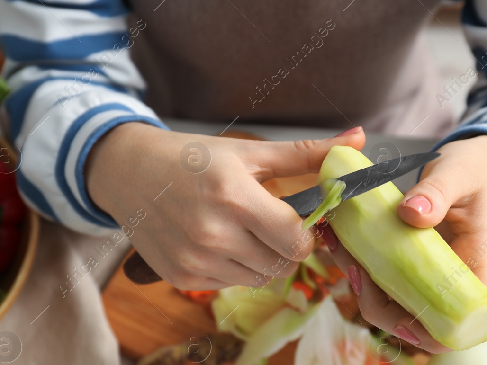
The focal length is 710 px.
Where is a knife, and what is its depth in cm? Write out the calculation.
Location: (311, 200)
Edges: (124, 272), (434, 152)
Size in pixels = √((434 − 124)² + (272 − 152)²) = 332 px
Physical size ≈ 18.4 cm
Depth = focal length × physical size / size in pixels = 710 × 18.4 / 332 = 39.3 cm
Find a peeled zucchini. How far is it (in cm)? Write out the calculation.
Location: (411, 261)
Edges: (322, 164), (486, 339)
Size in pixels = √((486 − 322)² + (339 − 164)²) = 240 px
Physical size ≈ 12.8 cm
Depth = focal length × physical size / size in pixels = 710 × 12.8 / 240 = 37.9 cm
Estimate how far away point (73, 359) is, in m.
0.527
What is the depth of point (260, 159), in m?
0.428
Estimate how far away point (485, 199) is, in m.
0.422
